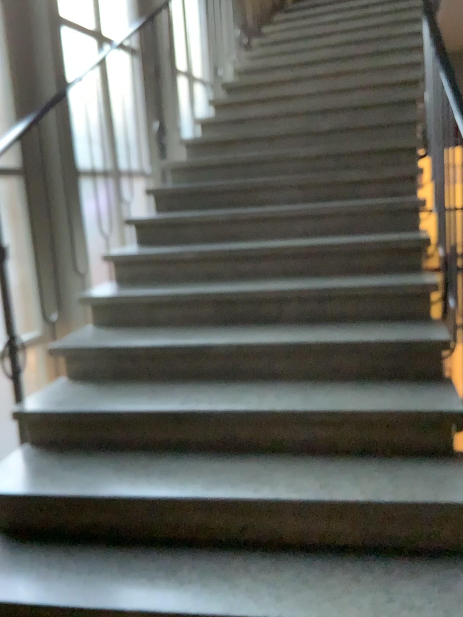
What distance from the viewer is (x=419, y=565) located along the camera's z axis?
1.74 m

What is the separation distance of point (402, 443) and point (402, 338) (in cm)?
45

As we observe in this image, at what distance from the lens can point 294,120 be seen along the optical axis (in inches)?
165

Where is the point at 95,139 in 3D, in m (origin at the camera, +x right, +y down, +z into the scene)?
(-0.75, -0.94, 3.41)

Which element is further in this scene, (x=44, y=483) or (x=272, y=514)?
(x=44, y=483)

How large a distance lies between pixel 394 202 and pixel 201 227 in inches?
40.2

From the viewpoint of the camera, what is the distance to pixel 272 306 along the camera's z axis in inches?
106

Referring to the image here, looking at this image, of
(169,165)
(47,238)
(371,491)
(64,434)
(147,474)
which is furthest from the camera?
(169,165)

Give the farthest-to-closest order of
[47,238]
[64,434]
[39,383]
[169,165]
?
[169,165] > [47,238] > [39,383] > [64,434]

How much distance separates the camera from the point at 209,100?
4748 mm

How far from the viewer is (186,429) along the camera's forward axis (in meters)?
2.22

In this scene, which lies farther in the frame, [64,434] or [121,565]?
[64,434]

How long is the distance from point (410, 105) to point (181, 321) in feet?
6.89

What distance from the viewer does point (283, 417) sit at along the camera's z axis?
2.12m

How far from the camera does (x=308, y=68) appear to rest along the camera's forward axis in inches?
191

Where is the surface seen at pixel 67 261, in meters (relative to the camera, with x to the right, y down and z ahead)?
(-0.83, -0.24, 3.16)

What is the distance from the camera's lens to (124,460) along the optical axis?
2.18 m

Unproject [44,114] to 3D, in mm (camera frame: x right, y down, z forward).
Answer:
(-942, -981, 3095)

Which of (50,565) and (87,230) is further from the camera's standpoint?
(87,230)

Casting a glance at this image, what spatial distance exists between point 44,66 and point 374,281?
203cm

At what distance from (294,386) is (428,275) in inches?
30.7

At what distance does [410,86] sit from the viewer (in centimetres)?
392

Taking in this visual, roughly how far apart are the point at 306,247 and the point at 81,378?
122 centimetres
